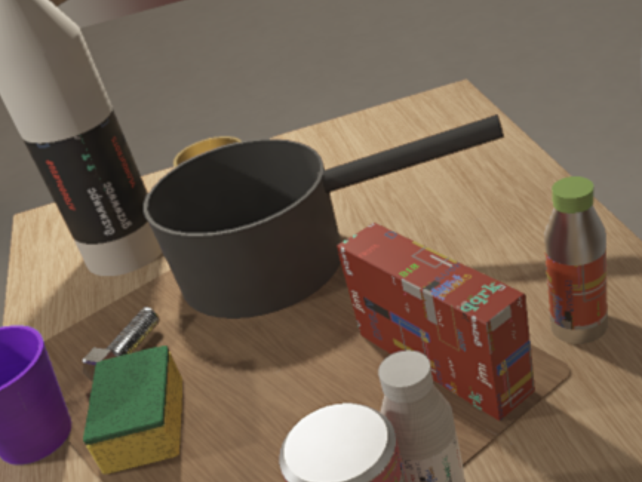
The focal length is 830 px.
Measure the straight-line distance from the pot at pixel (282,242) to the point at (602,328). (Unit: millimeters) 285 millimetres.
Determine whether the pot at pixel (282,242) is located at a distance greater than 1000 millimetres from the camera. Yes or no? No.
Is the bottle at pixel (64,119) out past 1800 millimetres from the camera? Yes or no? No.
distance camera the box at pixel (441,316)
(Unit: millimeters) 592 millimetres.
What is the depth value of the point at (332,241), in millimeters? 798 millimetres.
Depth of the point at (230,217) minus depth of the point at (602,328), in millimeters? 254 millimetres.
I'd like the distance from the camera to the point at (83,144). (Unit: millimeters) 821 millimetres.
